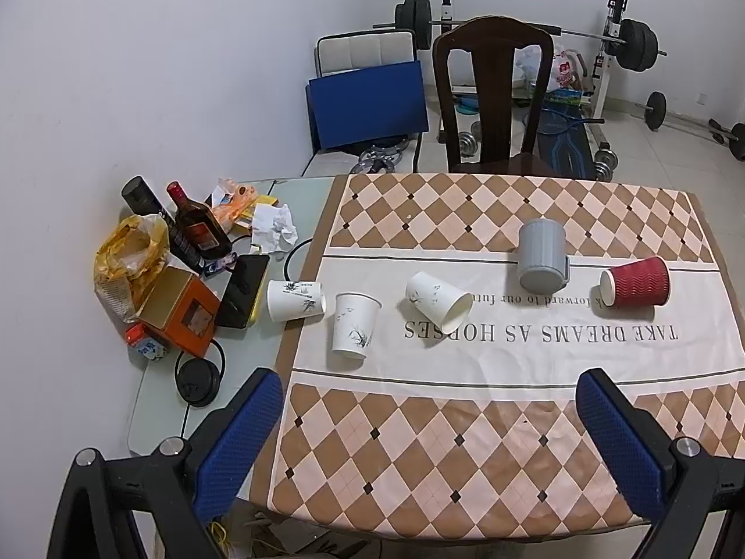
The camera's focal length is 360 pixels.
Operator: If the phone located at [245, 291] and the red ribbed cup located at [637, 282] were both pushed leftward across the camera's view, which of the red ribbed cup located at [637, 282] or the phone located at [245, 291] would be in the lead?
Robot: The phone
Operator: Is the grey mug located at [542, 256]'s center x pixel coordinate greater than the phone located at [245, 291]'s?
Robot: Yes
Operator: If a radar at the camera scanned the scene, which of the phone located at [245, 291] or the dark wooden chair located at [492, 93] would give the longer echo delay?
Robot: The dark wooden chair
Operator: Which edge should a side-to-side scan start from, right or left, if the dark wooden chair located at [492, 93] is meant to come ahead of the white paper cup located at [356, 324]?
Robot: Right
